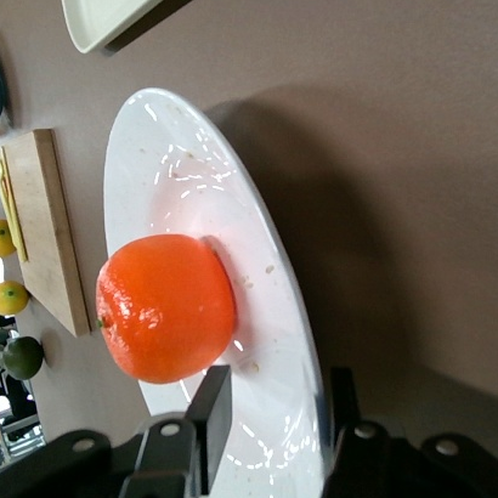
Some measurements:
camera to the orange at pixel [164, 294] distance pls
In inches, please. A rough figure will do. Approximately 7 inches.
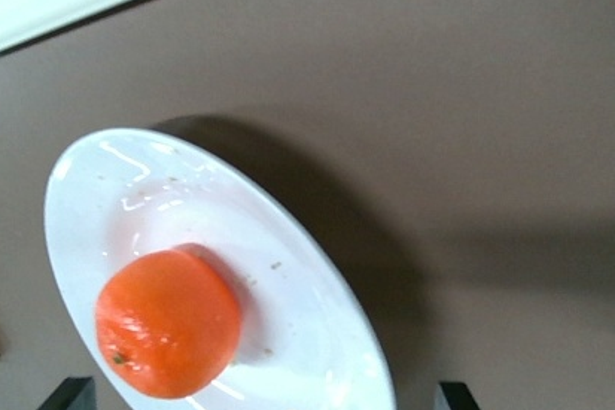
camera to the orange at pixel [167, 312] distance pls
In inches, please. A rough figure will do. Approximately 10 inches.
